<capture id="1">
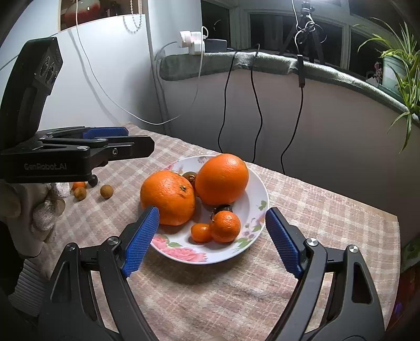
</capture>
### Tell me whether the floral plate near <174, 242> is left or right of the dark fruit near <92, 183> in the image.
Right.

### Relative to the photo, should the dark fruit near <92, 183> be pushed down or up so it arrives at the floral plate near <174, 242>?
Down.

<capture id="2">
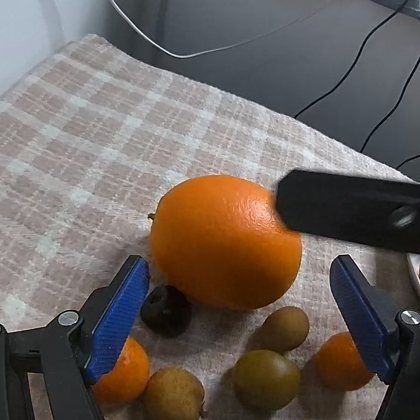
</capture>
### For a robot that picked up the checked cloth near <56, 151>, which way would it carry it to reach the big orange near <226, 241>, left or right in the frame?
Right.

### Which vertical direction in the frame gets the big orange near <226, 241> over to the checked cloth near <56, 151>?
Up.

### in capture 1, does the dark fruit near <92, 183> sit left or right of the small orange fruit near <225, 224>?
Left.

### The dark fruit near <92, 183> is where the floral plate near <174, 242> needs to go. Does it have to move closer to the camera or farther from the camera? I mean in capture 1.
Farther.

